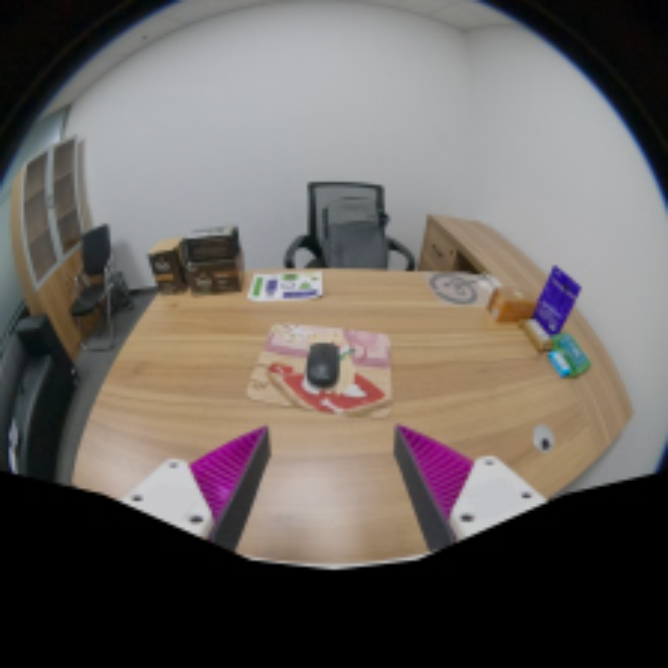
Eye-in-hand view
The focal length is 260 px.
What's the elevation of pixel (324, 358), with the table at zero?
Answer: about 2.6 centimetres
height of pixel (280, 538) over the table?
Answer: about 0.0 centimetres
